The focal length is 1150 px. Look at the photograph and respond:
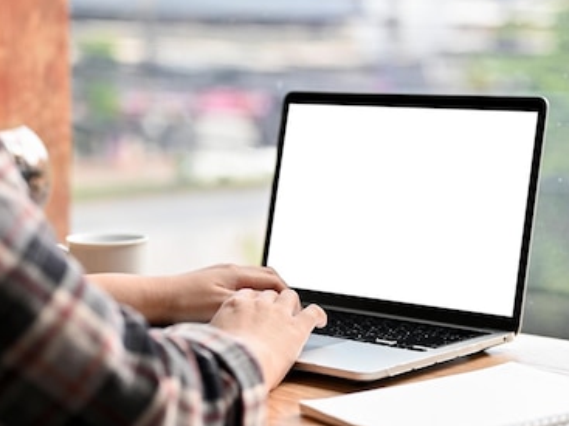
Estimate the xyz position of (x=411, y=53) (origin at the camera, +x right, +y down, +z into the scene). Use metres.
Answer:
(0.18, -0.23, 1.65)

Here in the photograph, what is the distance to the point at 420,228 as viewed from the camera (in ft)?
4.22

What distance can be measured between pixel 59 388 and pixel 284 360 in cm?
33

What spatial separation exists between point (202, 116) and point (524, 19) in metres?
0.56

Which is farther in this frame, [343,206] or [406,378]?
[343,206]

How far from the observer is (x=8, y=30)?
187 cm

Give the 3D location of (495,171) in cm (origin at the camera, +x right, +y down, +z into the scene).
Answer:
(23, -5, 125)

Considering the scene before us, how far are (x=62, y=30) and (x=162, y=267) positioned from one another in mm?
431

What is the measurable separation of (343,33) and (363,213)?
18.4 inches

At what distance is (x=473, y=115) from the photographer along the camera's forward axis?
128 centimetres

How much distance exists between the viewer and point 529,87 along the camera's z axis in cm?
153

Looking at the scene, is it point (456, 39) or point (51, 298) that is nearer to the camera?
point (51, 298)

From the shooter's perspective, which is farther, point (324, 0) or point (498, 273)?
point (324, 0)

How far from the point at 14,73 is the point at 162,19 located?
25cm

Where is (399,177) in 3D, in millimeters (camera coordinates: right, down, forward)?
(132, -41, 1311)

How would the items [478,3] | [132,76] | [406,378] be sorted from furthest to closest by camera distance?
[132,76]
[478,3]
[406,378]

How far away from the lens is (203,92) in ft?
6.03

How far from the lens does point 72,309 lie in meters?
0.70

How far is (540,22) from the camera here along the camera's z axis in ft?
4.96

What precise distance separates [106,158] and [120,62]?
0.55 ft

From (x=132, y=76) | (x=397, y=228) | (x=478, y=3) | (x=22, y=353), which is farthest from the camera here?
(x=132, y=76)

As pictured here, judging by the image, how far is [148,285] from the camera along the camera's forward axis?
121 cm

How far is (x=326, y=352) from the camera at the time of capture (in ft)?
3.67
